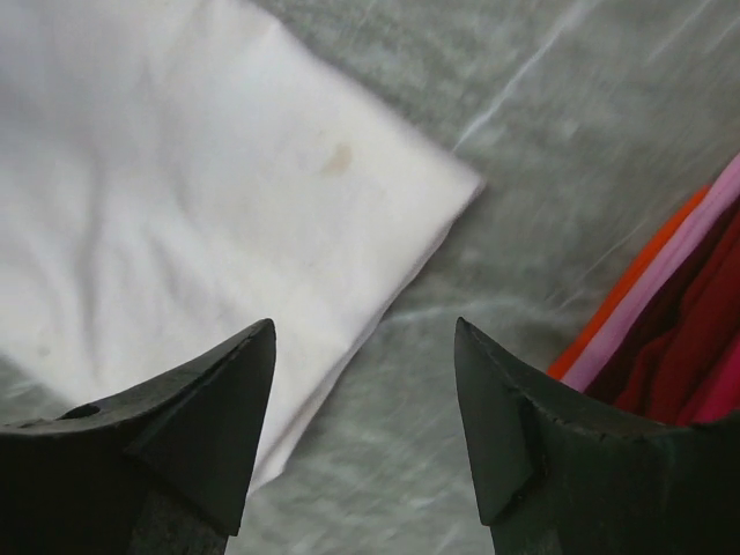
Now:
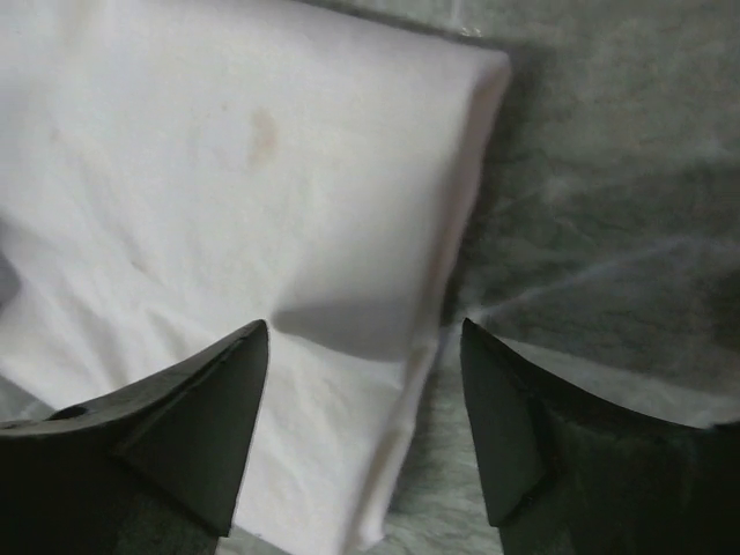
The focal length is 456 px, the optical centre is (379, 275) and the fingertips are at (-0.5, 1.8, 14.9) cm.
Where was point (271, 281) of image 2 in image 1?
[295, 250]
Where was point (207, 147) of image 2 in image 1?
[294, 149]
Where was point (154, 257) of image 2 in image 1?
[201, 203]
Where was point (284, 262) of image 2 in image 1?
[312, 240]
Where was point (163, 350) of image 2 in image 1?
[157, 283]
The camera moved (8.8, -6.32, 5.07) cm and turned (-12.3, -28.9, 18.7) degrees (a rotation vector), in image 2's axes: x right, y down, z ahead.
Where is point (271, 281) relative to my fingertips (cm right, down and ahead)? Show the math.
In image 1: (295, 250)
Lens distortion: small
With the camera's turn undone = (295, 250) rotated by (12.3, 28.9, -18.7) degrees = (508, 137)
Shift in x = 508 − 271 = 237 px
Pixels from centre = 508 − 379 = 129 px
Depth = (focal length × move right − pixels from centre × move ahead) ÷ shift = (456 × 8.8 − 129 × 5.07) ÷ 237 = (4012.8 − 654.03) ÷ 237 = 3358.77 ÷ 237 = 14.2 cm
Right of the camera = (x − centre x) × depth ÷ focal length = (271 − 379) × 14.2 ÷ 456 = -3.4 cm
Down from the camera = (y − centre y) × depth ÷ focal length = (281 − 275) × 14.2 ÷ 456 = 0.2 cm
From the fingertips = (right, down, depth) − fingertips = (-3.4, 0.2, 14.2) − (-0.5, 1.8, 14.9) = (-2.9, -1.6, -0.7) cm
Between the fingers? maybe
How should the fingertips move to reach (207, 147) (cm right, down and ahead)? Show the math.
In image 1: (294, 149)
Lens distortion: small
With the camera's turn undone = (294, 149) rotated by (12.3, 28.9, -18.7) degrees = (471, 31)
Shift in x = 471 − 207 = 264 px
Pixels from centre = 471 − 379 = 92 px
Depth = (focal length × move right − pixels from centre × move ahead) ÷ shift = (456 × 8.8 − 92 × 5.07) ÷ 264 = (4012.8 − 466.44) ÷ 264 = 3546.36 ÷ 264 = 13.4 cm
Right of the camera = (x − centre x) × depth ÷ focal length = (207 − 379) × 13.4 ÷ 456 = -5.1 cm
Down from the camera = (y − centre y) × depth ÷ focal length = (147 − 275) × 13.4 ÷ 456 = -3.8 cm
From the fingertips = (right, down, depth) − fingertips = (-5.1, -3.8, 13.4) − (-0.5, 1.8, 14.9) = (-4.6, -5.6, -1.5) cm
Between the fingers? no
